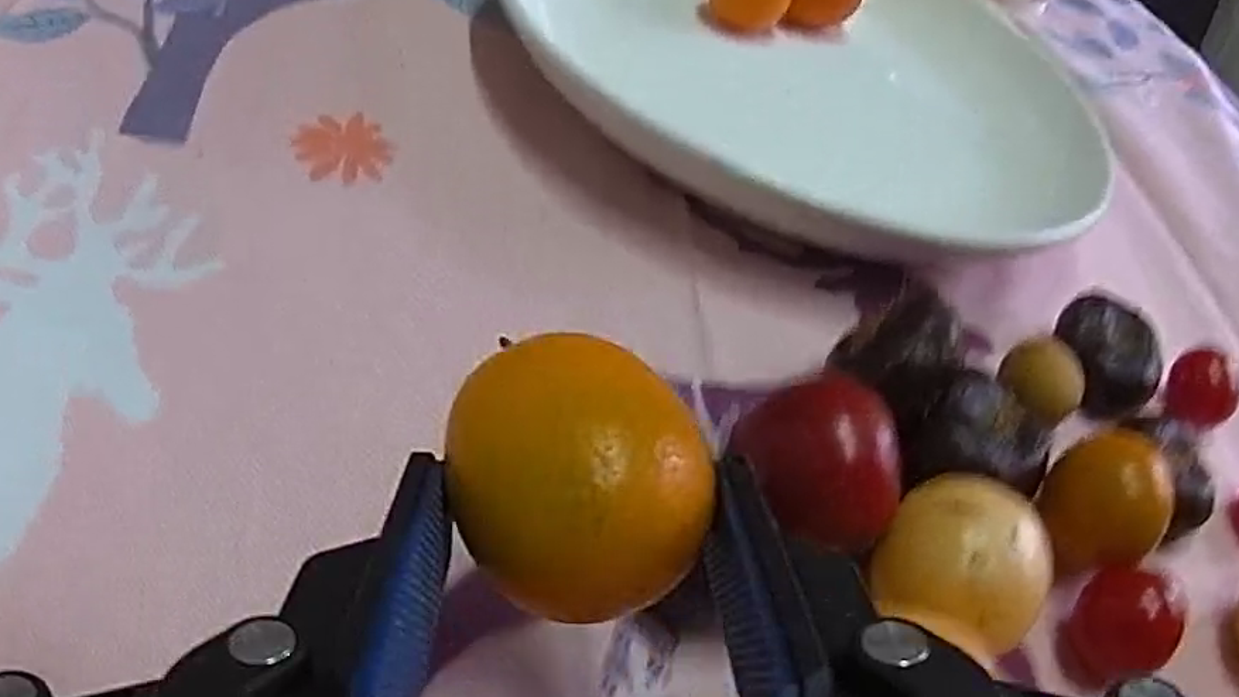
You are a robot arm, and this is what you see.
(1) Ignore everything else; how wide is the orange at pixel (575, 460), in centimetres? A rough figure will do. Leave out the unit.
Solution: 3
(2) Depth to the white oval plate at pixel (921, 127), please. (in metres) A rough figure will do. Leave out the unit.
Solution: 0.34
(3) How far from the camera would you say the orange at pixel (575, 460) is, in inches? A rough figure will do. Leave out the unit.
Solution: 4
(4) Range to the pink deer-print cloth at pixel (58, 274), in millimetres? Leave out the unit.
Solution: 197
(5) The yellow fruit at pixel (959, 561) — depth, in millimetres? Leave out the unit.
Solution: 160
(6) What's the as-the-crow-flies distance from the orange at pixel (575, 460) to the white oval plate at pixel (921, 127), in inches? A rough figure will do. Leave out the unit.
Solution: 11
